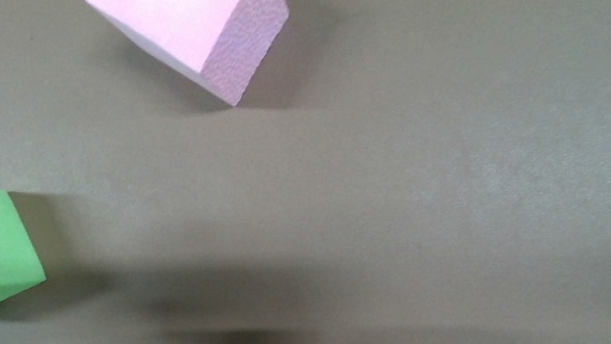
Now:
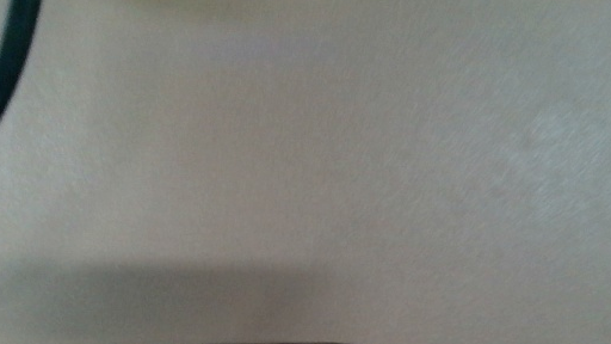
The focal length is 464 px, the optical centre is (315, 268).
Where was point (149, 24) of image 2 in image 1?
out of view
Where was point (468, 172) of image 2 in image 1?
out of view
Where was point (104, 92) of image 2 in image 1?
out of view
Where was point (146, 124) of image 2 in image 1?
out of view
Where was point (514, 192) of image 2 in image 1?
out of view
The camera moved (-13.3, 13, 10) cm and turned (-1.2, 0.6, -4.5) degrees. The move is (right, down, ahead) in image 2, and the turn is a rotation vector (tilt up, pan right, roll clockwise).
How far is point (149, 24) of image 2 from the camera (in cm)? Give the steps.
In image 1: out of view, so can't triangulate
Estimated depth ≈ 18.8 cm
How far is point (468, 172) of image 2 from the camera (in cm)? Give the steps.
In image 1: out of view, so can't triangulate
Estimated depth ≈ 18.1 cm
